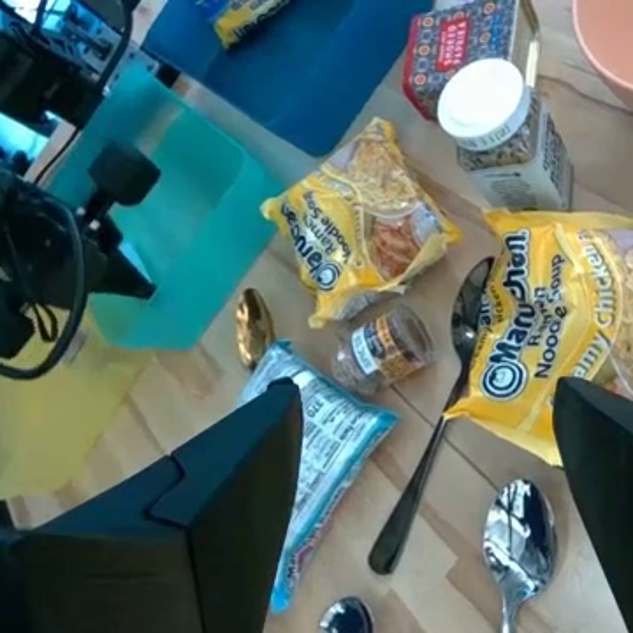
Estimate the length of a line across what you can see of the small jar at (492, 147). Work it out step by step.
Physical size: about 5.3 cm
Edges: (459, 164), (551, 120)
Apparent size = sqrt((551 - 459)^2 + (164 - 120)^2) = 102 px
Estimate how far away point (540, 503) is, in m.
0.29
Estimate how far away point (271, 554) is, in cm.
8.6
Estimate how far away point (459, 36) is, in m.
0.38
